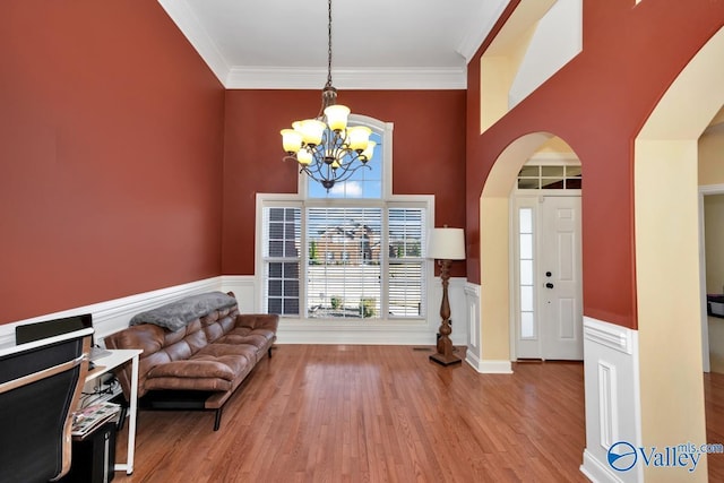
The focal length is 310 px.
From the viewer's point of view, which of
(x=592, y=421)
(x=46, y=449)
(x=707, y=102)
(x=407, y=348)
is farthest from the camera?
(x=407, y=348)

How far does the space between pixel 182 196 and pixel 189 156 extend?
0.50 meters

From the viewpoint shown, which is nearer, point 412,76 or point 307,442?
point 307,442

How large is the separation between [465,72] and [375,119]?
1463 millimetres

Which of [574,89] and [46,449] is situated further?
[574,89]

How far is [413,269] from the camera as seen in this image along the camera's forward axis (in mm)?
4680

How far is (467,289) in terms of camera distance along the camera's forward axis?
4.01m

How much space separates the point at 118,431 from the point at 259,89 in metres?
4.35

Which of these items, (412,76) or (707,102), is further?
(412,76)

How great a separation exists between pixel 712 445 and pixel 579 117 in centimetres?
256

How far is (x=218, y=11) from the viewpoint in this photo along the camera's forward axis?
11.2ft

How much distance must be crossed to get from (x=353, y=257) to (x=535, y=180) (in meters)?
2.69

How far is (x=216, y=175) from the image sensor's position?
4355 millimetres

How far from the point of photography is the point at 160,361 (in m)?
2.48

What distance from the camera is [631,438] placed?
1701 mm

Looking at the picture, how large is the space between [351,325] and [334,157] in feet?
9.05

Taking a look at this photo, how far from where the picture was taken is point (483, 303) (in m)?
3.62

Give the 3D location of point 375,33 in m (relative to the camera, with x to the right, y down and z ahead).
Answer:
(0.16, -2.50, 3.73)

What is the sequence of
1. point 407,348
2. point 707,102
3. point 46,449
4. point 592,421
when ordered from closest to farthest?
point 46,449
point 707,102
point 592,421
point 407,348

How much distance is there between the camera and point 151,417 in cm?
261

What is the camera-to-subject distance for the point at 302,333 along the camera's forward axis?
455cm

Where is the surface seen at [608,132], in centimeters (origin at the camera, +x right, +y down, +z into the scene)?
(147, -65, 186)

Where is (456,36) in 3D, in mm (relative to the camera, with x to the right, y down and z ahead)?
(1163, -2521, 3818)
